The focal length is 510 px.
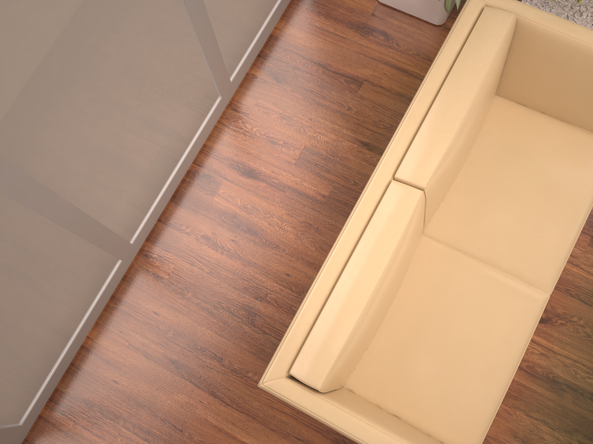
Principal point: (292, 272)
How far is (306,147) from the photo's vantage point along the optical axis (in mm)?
2786

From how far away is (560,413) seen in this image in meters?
2.41

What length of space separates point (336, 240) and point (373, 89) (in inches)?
53.3

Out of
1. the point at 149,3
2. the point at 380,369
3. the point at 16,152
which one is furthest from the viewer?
the point at 380,369

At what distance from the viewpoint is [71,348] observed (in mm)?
2555

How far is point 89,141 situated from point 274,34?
149cm

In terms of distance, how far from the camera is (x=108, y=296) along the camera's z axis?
2.64 meters

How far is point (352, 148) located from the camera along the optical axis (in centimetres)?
277

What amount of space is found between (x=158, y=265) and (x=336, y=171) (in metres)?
1.07

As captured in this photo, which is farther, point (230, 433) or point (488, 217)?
point (230, 433)

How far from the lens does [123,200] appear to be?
2.35 meters

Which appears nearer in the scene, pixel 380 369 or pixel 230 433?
pixel 380 369

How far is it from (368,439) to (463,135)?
1.15 metres

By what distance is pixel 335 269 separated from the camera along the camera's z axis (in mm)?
1822

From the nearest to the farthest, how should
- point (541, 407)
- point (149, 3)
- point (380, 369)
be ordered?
point (149, 3), point (380, 369), point (541, 407)

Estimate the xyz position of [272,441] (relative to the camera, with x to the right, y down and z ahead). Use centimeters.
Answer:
(-10, 83, 249)

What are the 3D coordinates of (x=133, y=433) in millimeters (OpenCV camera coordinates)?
(-793, 805, 2541)

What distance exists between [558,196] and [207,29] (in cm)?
171

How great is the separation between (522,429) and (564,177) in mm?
1173

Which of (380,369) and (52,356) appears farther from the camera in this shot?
(52,356)

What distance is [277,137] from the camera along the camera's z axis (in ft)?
9.22

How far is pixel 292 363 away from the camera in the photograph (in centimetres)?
177

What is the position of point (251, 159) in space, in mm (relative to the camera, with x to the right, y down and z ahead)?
(-228, -615, 2795)
